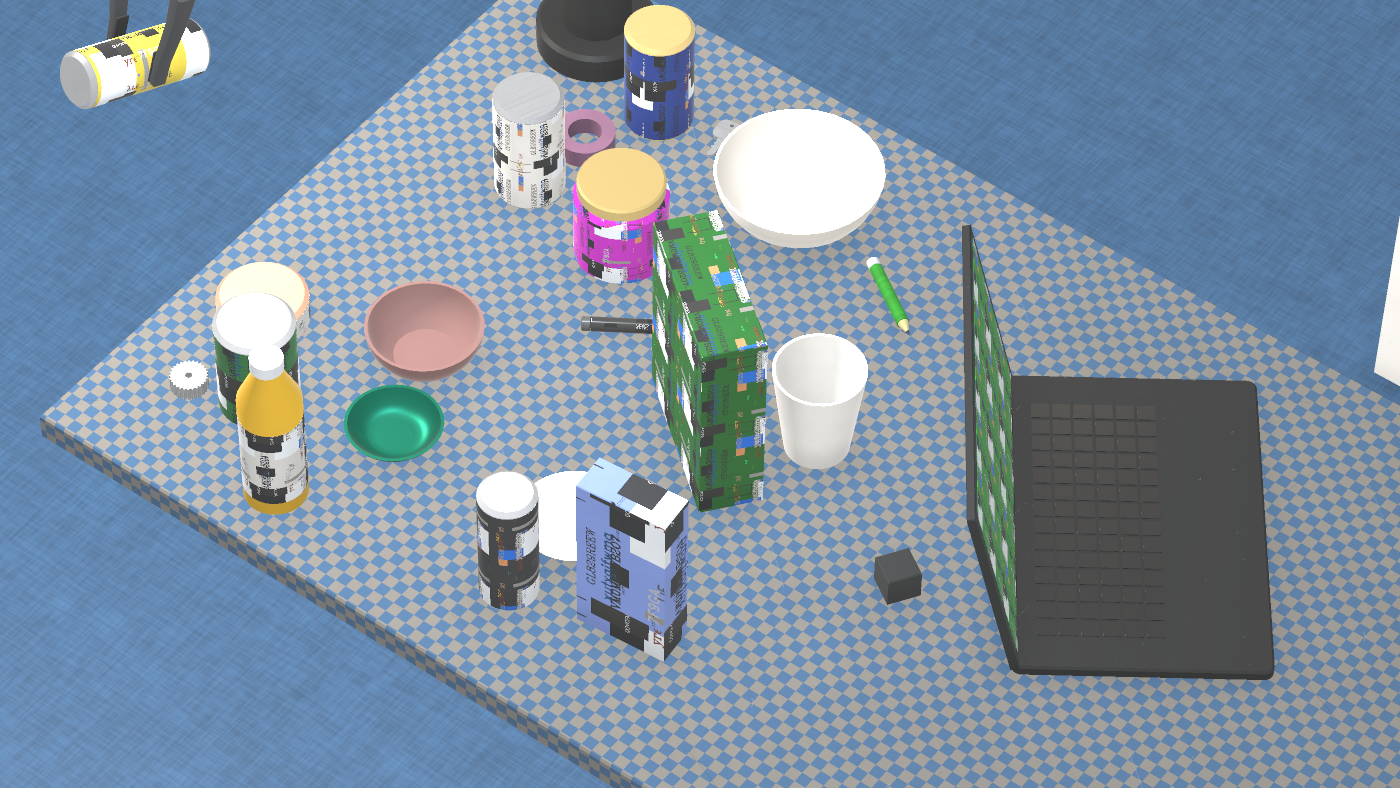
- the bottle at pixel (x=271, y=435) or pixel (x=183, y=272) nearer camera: The bottle at pixel (x=271, y=435).
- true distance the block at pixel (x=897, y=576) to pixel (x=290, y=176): 1.8 metres.
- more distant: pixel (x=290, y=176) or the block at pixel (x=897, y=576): Pixel (x=290, y=176).
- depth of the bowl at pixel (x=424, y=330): 4.8 metres.
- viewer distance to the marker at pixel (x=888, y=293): 4.9 metres.
